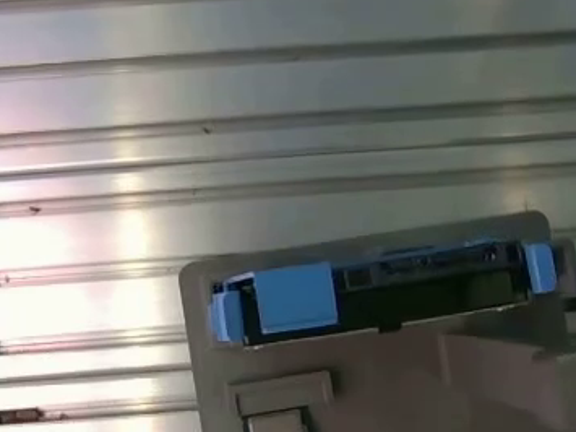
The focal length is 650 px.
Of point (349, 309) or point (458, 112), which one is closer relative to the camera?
point (349, 309)

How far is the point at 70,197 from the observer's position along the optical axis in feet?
1.21

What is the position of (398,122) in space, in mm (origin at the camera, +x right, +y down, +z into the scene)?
(65, -54, 392)

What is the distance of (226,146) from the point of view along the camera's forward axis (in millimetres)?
381

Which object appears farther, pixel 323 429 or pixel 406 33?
pixel 406 33

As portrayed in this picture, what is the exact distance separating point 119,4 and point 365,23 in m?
0.15

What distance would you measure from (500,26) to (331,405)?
0.808 feet

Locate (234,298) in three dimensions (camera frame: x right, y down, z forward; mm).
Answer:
(-18, 27, 208)

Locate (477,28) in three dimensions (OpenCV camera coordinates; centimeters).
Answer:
(11.3, -11.1, 40.3)

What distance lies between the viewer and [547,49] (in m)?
0.41

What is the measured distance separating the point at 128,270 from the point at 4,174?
9.3 centimetres

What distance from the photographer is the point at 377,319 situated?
220 millimetres

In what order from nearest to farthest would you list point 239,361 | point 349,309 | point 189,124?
1. point 349,309
2. point 239,361
3. point 189,124

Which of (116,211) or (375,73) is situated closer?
(116,211)

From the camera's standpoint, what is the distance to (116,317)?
0.36m

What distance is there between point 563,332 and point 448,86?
0.16m

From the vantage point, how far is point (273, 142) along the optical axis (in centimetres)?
38.4

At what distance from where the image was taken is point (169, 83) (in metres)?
0.38

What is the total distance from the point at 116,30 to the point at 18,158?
95 millimetres

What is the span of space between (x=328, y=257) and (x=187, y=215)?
86 millimetres

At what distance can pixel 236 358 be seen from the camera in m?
0.36

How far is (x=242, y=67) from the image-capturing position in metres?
0.39

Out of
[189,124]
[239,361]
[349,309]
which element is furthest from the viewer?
[189,124]
